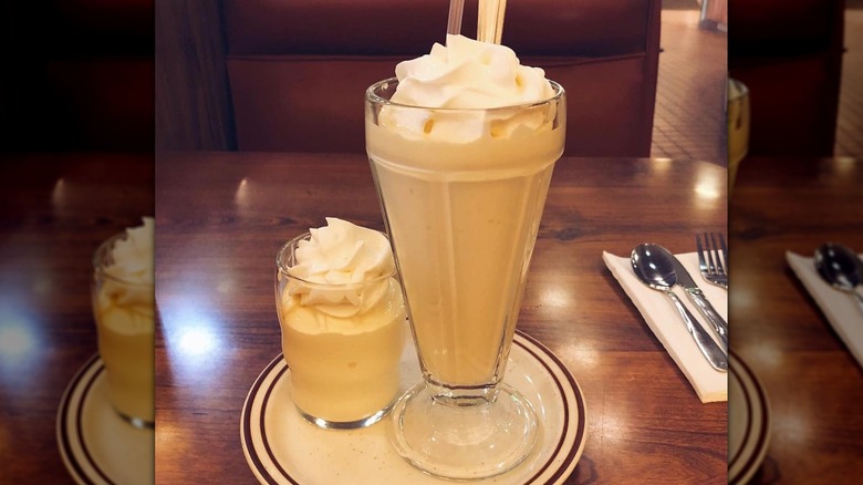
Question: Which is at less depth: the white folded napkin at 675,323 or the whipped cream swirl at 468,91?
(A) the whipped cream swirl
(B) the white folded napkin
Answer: A

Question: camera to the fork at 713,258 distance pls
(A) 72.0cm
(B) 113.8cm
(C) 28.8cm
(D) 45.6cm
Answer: A

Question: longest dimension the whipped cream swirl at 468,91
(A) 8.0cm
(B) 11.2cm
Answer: A

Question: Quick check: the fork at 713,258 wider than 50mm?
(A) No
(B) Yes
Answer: A

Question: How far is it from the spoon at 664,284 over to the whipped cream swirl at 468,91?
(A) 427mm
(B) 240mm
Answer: B

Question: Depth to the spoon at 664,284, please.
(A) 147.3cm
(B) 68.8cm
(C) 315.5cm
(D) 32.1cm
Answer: B

